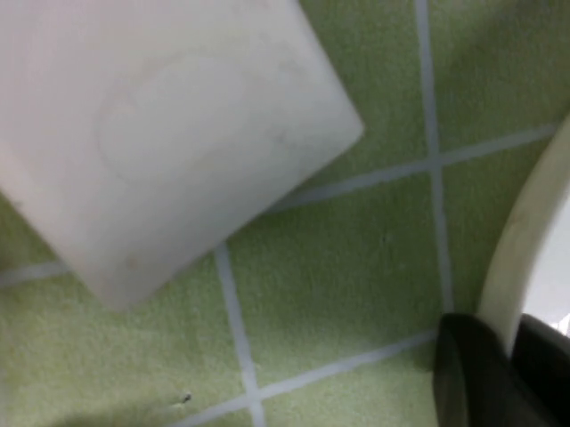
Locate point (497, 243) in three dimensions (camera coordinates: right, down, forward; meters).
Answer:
(0.049, 0.005, 0.123)

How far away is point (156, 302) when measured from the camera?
0.101m

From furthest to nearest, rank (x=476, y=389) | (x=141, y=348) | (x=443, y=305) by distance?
(x=443, y=305), (x=141, y=348), (x=476, y=389)

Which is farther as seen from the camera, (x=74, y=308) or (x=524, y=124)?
(x=524, y=124)

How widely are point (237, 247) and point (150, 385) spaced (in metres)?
0.031

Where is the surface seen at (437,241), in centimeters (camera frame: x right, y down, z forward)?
(3.4, 0.4, 11.8)

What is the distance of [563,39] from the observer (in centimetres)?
11.6

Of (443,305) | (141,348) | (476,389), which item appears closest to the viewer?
(476,389)

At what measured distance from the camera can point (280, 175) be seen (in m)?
0.078

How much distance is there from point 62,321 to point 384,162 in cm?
6.8

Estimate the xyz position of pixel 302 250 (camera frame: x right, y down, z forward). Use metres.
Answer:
(0.004, 0.006, 0.109)

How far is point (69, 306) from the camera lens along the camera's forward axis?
96 millimetres

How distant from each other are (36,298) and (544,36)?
113mm

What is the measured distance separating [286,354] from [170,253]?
48mm

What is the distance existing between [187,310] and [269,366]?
0.022 meters

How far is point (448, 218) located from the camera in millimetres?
118

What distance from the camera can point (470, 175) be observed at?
0.117 metres

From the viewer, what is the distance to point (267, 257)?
0.107 metres

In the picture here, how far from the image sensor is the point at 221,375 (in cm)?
10.9

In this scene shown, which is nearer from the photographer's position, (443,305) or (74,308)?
(74,308)

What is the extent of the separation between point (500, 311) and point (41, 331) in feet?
0.287

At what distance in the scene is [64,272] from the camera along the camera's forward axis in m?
0.094

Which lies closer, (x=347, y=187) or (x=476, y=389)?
(x=476, y=389)
